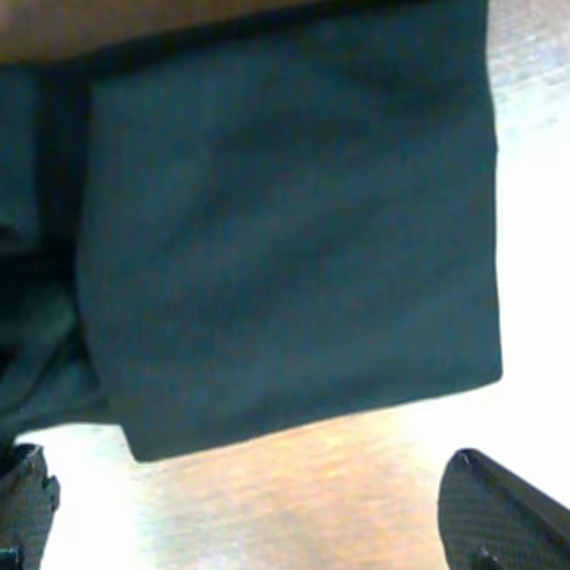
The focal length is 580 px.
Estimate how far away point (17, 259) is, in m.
0.242
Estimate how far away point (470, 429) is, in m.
0.287
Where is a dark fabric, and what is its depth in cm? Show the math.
Position in the image: (151, 237)
Edge pixels: (66, 64), (150, 458)
Size in pixels = √((150 − 66)² + (458 − 64)²) = 403 px
Actual size ≈ 16.1 cm
Depth = focal length × actual size / size in pixels = 580 × 16.1 / 403 = 23.2 cm
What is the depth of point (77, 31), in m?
0.214
